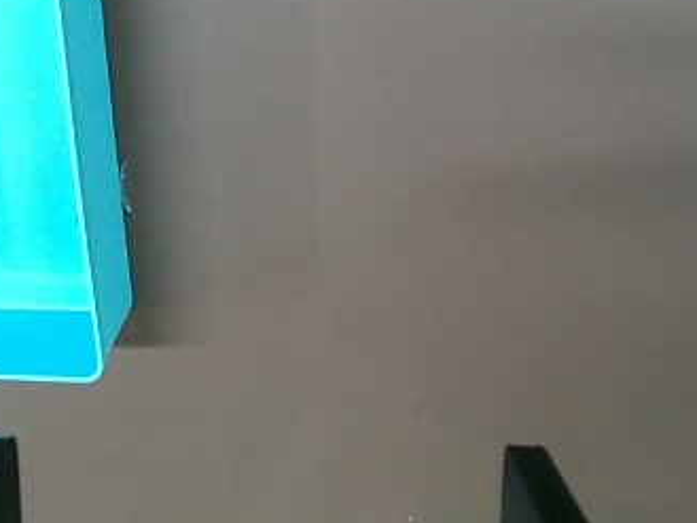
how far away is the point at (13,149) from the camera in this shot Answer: Maybe 64 cm.
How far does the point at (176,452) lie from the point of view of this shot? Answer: Estimated at 73 cm.
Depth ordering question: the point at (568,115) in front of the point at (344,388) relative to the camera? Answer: Yes
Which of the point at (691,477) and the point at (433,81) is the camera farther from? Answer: the point at (691,477)
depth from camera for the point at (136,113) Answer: The point at (136,113) sits about 62 cm away.
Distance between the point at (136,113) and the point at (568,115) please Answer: approx 33 cm
